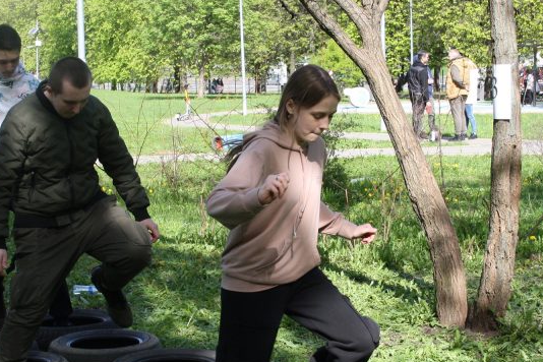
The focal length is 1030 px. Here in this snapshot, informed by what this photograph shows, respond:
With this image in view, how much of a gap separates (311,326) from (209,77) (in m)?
72.1

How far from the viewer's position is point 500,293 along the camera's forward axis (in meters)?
7.04

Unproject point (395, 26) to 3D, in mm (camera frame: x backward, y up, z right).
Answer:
(-51299, 7570, 6077)

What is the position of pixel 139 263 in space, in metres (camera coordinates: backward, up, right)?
(-5.90, -0.48, -0.76)

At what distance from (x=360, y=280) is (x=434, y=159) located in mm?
8327

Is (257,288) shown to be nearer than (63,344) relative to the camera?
Yes

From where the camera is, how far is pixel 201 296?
842 cm

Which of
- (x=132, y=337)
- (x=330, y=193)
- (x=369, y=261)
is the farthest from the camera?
(x=330, y=193)

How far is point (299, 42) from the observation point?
5045 centimetres

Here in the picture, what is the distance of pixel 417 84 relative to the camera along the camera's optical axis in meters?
22.9

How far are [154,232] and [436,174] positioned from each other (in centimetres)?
1054

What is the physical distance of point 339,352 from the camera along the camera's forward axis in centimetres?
475

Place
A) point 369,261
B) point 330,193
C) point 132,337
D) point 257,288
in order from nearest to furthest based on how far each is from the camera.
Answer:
point 257,288 < point 132,337 < point 369,261 < point 330,193

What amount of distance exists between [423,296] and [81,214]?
11.1 ft

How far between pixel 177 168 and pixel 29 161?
954 cm

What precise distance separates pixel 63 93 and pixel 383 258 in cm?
490

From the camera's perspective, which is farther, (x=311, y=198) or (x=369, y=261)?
(x=369, y=261)

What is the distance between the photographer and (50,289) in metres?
5.51

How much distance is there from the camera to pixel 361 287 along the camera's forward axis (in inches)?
336

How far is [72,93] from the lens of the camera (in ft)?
17.4

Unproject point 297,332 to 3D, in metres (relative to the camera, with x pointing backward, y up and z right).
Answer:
(-7.34, -1.08, 0.19)

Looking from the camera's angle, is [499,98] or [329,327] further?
[499,98]

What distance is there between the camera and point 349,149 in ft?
71.8
